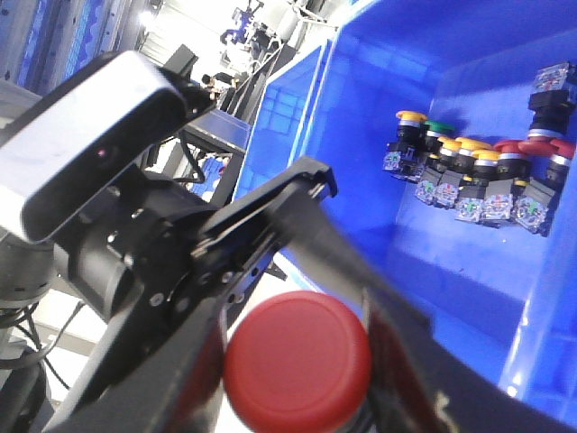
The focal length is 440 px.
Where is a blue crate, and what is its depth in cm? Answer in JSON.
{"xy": [434, 271], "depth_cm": 46.9}
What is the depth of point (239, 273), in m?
0.195
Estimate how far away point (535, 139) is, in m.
0.341
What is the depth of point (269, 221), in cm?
18.2
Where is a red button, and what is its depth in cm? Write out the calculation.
Location: (297, 361)
Edges: (224, 361), (370, 361)
Size in the image = 370 − 224 = 146 px
True size ≈ 3.2 cm
Distance = focal length × true size / size in the image = 440 × 3.2 / 146 = 9.6 cm
